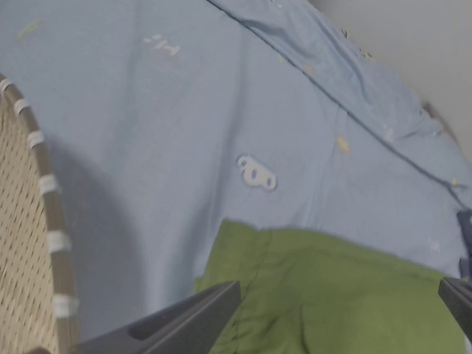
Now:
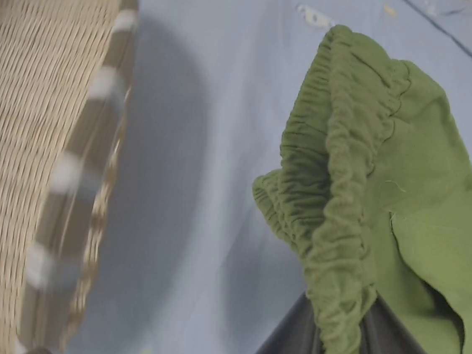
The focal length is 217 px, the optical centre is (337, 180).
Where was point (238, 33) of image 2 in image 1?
[166, 205]
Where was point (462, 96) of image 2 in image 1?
[408, 229]
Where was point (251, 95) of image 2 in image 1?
[170, 286]
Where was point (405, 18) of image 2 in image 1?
[358, 150]
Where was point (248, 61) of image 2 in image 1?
[171, 244]
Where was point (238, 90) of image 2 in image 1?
[158, 281]
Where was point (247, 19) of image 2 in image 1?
[179, 185]
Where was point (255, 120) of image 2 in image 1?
hidden
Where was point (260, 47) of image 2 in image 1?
[186, 225]
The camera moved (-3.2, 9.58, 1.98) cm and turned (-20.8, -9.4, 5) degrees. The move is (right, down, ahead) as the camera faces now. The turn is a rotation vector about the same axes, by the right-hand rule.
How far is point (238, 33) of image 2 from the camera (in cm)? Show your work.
In image 1: (166, 205)
Lens distortion: too large to triangulate
Depth by eye ≈ 14.9 cm
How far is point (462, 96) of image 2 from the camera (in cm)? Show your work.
In image 1: (408, 229)
Lens distortion: too large to triangulate
Depth by eye ≈ 36.8 cm
